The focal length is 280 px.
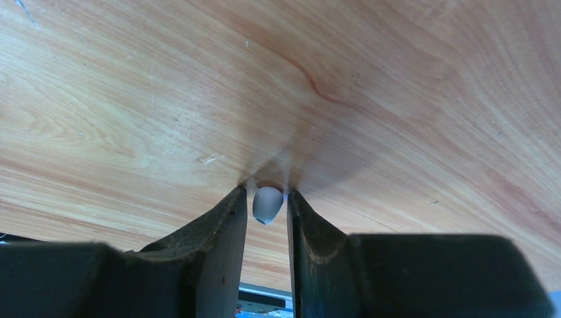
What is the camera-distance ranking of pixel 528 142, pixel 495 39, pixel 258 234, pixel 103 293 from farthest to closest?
1. pixel 258 234
2. pixel 528 142
3. pixel 495 39
4. pixel 103 293

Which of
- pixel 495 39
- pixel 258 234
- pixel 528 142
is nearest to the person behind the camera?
pixel 495 39

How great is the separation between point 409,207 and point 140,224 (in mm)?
171

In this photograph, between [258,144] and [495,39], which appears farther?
[258,144]

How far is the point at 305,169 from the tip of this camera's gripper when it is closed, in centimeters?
2.9

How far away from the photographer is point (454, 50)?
0.264 feet

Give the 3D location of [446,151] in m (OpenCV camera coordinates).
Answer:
(0.070, -0.002, 0.117)

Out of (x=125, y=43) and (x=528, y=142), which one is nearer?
(x=125, y=43)

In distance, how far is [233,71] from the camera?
89 mm

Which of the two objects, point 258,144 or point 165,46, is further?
point 258,144

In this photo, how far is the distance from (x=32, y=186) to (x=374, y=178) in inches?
7.20

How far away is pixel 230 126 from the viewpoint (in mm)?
110

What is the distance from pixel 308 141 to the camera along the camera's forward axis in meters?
0.115

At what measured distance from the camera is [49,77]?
9.4cm

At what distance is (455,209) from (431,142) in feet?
0.220

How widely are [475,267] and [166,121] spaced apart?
0.343 feet

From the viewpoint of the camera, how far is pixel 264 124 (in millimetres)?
108

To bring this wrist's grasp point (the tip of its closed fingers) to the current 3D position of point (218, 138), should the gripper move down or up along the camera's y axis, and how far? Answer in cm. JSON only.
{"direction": "up", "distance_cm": 2.6}

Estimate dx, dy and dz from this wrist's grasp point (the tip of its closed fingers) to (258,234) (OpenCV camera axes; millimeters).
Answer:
(-7, 36, 48)

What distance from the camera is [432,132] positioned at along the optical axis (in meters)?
0.108

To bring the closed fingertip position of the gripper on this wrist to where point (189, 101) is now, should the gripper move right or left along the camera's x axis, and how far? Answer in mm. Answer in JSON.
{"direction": "left", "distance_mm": 25}

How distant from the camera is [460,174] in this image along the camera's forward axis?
0.129 m

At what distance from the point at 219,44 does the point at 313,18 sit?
0.090 ft

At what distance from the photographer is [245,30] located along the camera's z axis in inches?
3.08

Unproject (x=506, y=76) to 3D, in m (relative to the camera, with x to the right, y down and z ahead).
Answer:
(0.071, -0.025, 0.087)

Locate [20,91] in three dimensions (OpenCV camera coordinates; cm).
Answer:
(-9.1, -2.3, 10.0)

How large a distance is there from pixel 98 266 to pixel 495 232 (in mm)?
219
